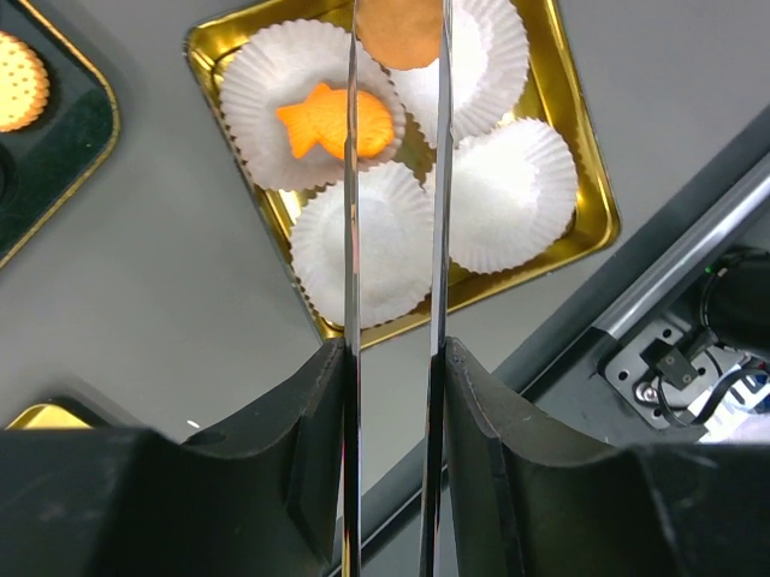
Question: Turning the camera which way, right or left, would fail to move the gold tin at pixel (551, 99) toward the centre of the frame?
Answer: left

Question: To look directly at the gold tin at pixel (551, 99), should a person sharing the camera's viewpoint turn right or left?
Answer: right

